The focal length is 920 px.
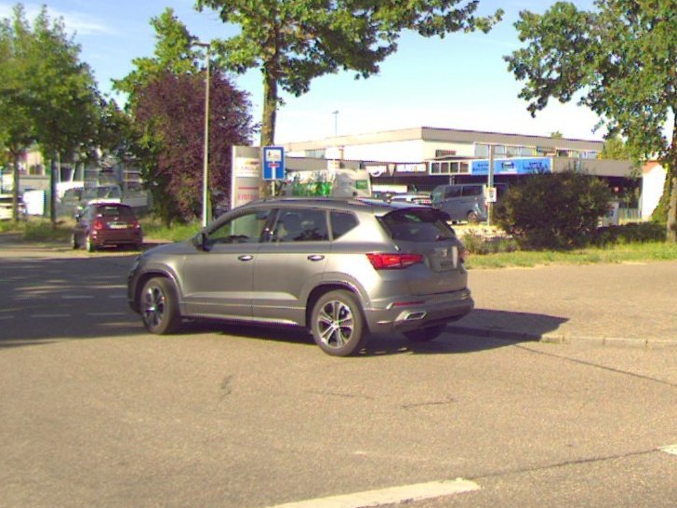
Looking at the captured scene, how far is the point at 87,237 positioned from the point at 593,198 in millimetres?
15553

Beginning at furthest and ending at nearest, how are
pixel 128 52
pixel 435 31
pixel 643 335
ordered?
pixel 128 52, pixel 435 31, pixel 643 335

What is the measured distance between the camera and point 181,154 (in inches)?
1300

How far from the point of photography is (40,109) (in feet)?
126

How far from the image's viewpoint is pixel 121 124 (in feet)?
123

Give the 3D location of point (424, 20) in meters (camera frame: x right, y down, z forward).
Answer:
(1.80, -4.64, 18.73)

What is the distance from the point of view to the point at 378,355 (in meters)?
9.06

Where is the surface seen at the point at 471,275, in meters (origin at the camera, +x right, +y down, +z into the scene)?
(1.38, 0.22, 9.44)

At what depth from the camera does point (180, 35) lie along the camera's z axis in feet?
126

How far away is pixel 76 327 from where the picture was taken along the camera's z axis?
11175 millimetres

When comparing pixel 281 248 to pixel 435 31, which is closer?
pixel 281 248

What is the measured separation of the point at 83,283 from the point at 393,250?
947 centimetres

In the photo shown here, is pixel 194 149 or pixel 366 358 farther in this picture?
pixel 194 149

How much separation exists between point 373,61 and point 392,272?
12.9 meters

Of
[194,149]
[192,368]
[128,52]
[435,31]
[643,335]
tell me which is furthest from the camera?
[128,52]

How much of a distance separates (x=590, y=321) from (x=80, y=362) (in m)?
6.13

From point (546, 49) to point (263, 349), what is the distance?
1834 cm

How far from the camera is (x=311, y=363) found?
29.0 feet

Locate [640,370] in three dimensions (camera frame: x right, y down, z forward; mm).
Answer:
(2826, 1056, 8332)

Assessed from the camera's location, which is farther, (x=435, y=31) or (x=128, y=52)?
(x=128, y=52)

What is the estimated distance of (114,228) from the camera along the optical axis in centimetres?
2965

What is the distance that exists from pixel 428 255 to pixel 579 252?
12242mm

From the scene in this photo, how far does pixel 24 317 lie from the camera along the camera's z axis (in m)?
12.1
